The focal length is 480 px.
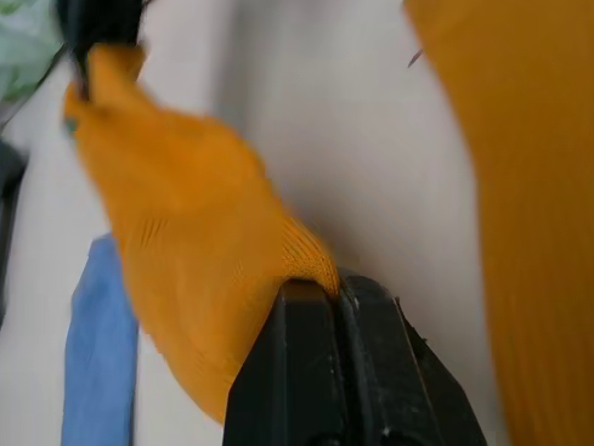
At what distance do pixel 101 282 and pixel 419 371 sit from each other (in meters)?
0.265

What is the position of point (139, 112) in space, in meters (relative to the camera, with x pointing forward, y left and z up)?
(0.160, 0.053, 0.037)

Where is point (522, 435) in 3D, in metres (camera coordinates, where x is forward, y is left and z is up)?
(0.108, -0.051, -0.048)

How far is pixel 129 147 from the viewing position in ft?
0.529

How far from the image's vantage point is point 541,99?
129 millimetres

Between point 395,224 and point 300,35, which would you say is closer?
point 395,224

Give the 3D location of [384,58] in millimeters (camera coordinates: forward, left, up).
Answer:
(178, -32, 60)

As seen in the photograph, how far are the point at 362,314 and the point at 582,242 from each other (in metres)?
0.069

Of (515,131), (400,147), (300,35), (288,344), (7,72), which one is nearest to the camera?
(288,344)

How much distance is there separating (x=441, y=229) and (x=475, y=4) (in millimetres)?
70

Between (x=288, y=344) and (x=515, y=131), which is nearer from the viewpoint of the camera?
(x=288, y=344)

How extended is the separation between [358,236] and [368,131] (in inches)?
1.52

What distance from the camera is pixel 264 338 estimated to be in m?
0.070

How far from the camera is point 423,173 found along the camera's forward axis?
15.3cm

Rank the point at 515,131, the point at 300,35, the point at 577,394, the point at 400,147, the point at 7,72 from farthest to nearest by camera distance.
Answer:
the point at 7,72, the point at 300,35, the point at 400,147, the point at 515,131, the point at 577,394

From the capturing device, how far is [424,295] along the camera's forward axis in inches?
5.54

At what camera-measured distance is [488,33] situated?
14.3 centimetres

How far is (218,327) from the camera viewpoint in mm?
101

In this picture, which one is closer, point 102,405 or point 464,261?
point 464,261

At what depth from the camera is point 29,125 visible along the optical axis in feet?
1.888

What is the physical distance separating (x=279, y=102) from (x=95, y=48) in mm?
84

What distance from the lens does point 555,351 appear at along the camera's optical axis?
10.7 centimetres

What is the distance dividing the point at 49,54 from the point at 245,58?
1.147ft
